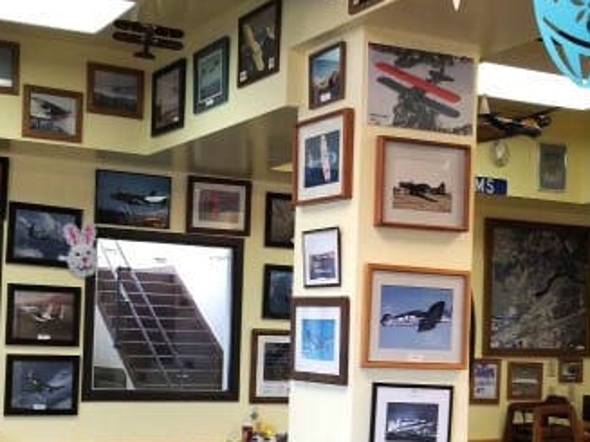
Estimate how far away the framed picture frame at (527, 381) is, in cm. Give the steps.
Endpoints: (526, 359), (527, 401)
True size ≈ 33.1 cm
Size in pixels = √((527 - 526)² + (401 - 359)²) = 42 px
Focal length ≈ 1050 px
Distance from the camera = focal length × true size / size in pixels = 1050 × 33.1 / 42 = 827.5 cm
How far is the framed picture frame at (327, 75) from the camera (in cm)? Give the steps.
Endpoints: (326, 46), (326, 106)
True size ≈ 26.9 cm
Size in pixels = 106 - 46 = 60 px
Distance from the camera = focal length × true size / size in pixels = 1050 × 26.9 / 60 = 470.8 cm
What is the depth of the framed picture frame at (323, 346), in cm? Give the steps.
Endpoints: (321, 297), (318, 383)
True size ≈ 38.0 cm
Size in pixels = √((321 - 318)² + (383 - 297)²) = 86 px
Distance from the camera = focal length × true size / size in pixels = 1050 × 38.0 / 86 = 464.0 cm
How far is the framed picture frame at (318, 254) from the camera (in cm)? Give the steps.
Endpoints: (320, 228), (322, 288)
True size ≈ 26.7 cm
Size in pixels = √((322 - 320)² + (288 - 228)²) = 60 px
Distance from the camera = focal length × true size / size in pixels = 1050 × 26.7 / 60 = 467.2 cm
